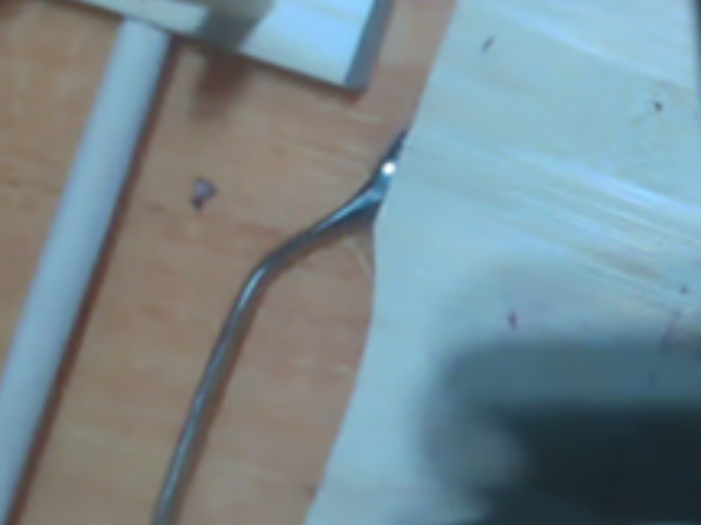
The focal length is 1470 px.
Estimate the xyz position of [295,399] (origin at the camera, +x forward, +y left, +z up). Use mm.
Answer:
(286, 10, -26)

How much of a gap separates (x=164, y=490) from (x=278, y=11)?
3.64 inches

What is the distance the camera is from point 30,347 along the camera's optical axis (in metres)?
0.292

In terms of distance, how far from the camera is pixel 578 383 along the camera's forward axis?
261mm

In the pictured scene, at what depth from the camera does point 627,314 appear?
25.9 centimetres

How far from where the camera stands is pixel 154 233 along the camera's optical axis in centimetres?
29.1

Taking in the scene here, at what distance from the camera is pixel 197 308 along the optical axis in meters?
0.290

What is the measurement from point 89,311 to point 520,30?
0.324 feet

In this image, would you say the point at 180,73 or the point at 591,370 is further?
the point at 180,73

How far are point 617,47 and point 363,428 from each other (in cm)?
8.2

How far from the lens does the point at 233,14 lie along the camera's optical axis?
10.39 inches

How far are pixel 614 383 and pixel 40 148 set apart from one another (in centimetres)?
11.9

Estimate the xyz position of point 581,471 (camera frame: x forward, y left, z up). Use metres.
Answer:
(0.262, -0.041, -0.037)

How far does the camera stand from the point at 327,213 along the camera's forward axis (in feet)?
0.931

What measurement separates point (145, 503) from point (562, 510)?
0.081 metres

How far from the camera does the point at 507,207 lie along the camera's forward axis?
262 millimetres

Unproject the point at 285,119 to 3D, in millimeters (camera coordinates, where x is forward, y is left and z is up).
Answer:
(284, 12, 27)

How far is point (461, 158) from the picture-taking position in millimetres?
263
